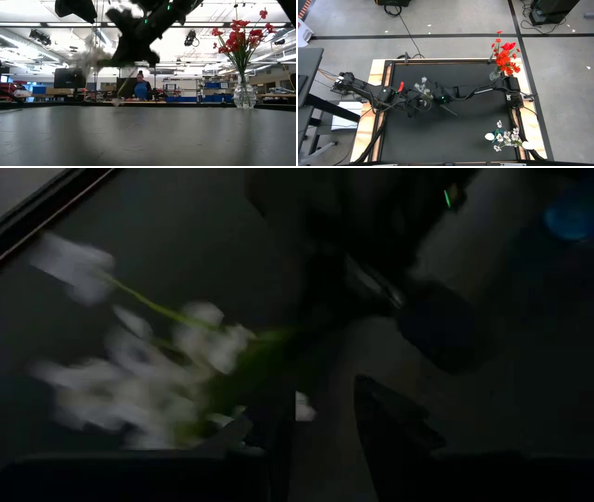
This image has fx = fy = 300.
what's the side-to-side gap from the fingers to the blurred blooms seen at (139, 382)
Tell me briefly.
Close to 17.9 centimeters left.
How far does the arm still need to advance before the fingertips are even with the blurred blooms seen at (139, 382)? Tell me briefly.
Estimated 18.3 centimeters.
